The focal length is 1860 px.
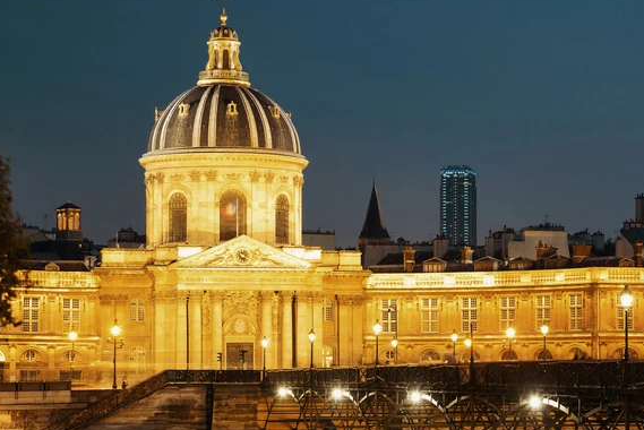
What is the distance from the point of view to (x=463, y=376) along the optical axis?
58887mm

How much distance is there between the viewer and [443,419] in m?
74.8

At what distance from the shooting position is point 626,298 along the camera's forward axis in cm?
4717

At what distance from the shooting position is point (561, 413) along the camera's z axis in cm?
5877

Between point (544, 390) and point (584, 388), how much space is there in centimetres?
346

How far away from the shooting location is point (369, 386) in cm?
7153

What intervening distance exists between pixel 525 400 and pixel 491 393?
2.63m

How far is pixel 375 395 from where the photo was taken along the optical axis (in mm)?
73320

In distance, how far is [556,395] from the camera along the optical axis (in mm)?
48075

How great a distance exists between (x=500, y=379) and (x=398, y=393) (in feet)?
43.0

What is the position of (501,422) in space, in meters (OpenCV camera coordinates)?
(5.31, 6.14, 54.70)

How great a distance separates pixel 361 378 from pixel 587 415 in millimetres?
31092

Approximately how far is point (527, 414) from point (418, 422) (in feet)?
48.4

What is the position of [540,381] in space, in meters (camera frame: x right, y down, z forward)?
(5.84, 4.46, 49.50)

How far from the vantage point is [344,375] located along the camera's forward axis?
79.5 metres

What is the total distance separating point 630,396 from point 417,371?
23.4 m

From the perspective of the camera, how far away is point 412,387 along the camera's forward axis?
62835 millimetres

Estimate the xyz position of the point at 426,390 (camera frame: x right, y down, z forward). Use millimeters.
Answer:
(3403, 5756, 60665)
